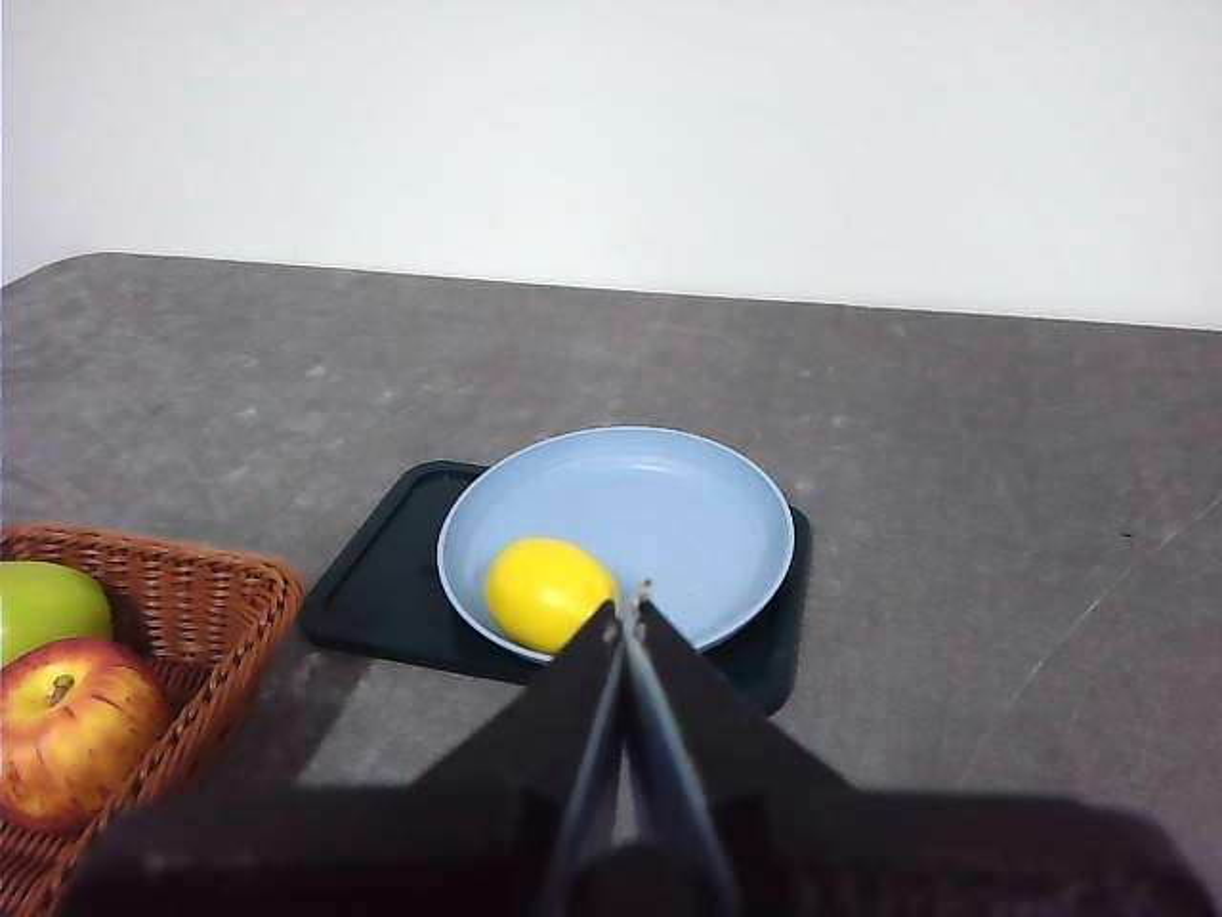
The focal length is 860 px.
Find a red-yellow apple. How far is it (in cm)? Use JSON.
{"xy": [71, 726], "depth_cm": 33.2}
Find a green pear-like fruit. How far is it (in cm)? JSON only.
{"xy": [41, 608], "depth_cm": 39.7}
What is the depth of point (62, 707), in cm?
33.6
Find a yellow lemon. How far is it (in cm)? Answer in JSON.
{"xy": [547, 589], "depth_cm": 41.3}
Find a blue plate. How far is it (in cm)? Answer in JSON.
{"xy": [667, 507], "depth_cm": 52.2}
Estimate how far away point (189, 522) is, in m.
0.553
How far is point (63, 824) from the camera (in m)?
0.335
